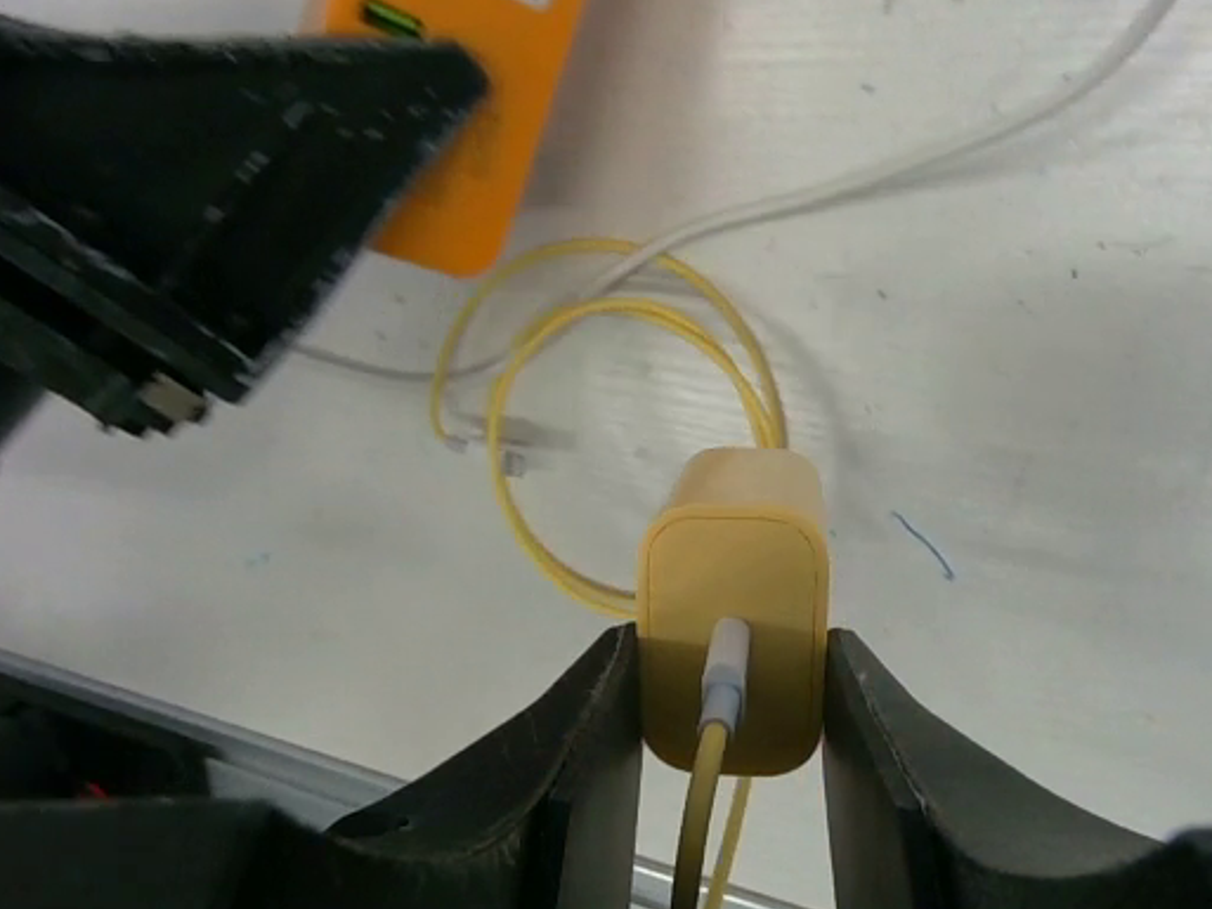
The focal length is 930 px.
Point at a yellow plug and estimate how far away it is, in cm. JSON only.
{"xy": [735, 548], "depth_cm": 13.1}
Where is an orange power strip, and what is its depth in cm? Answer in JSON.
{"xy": [504, 5], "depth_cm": 19.6}
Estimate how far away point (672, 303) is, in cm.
25.7
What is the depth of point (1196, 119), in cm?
19.7
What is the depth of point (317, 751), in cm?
38.2
